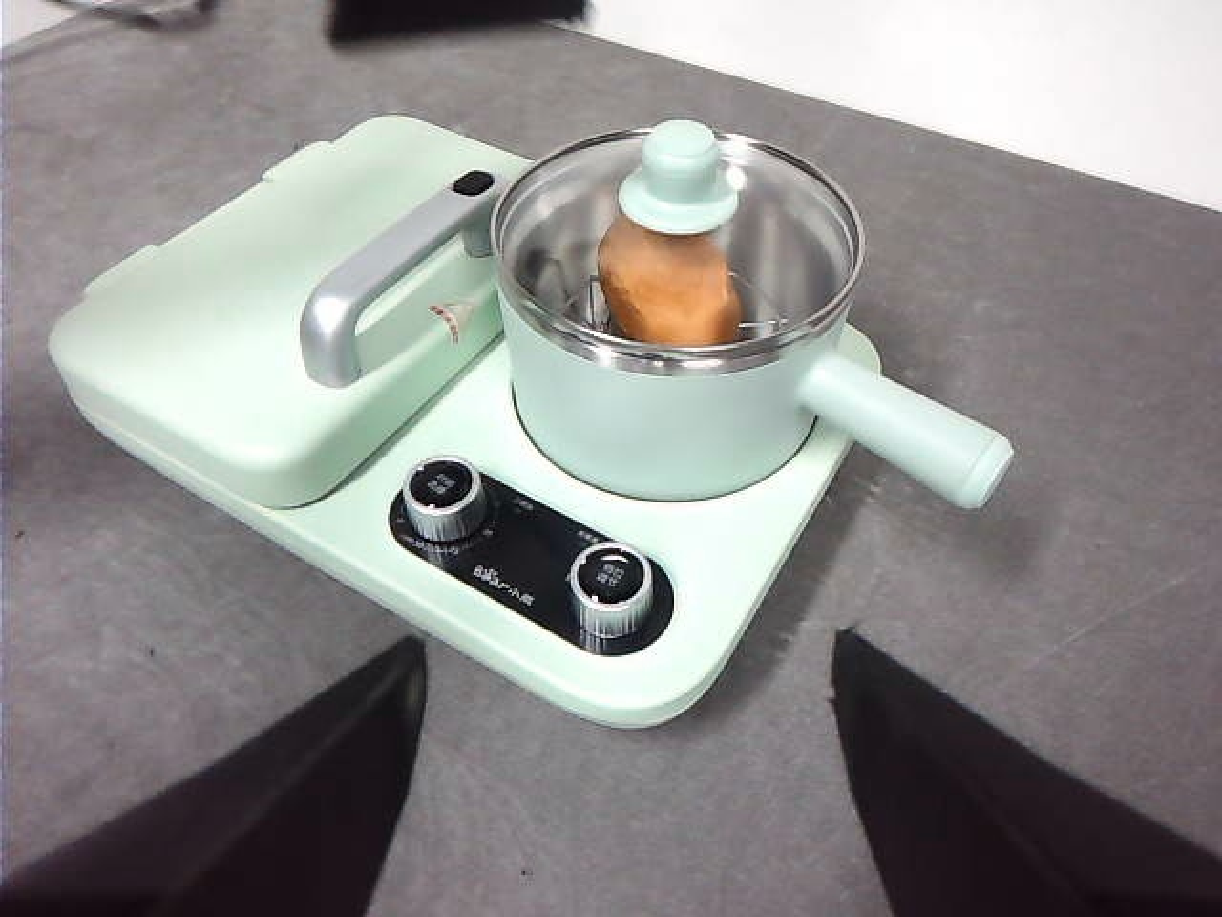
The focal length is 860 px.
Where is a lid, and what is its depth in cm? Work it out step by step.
Pixel: (791, 237)
Opposite edges: (495, 247), (863, 247)
Size in pixels = 863 - 495 = 368 px
Real size: about 15.4 cm
Distance from the camera = focal length * real size / size in pixels = 860 * 15.4 / 368 = 36.0 cm
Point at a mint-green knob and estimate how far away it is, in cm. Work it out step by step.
Pixel: (680, 195)
Opposite edges: (677, 121), (677, 234)
Size in pixels = 234 - 121 = 113 px
Real size: about 4.2 cm
Distance from the camera = focal length * real size / size in pixels = 860 * 4.2 / 113 = 32.0 cm
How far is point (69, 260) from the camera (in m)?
0.581
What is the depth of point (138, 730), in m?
0.373
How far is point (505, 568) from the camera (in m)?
0.360
